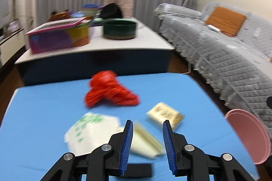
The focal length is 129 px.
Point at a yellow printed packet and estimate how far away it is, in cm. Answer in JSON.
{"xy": [166, 115], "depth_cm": 29.1}
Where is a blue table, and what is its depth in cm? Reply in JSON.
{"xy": [44, 105], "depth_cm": 27.7}
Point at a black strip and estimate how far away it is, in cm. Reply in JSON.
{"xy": [137, 171], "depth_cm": 18.3}
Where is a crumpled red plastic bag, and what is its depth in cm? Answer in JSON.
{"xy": [109, 90], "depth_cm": 29.6}
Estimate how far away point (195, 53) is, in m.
1.060
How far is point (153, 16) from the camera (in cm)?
201.7
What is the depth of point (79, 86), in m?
0.363
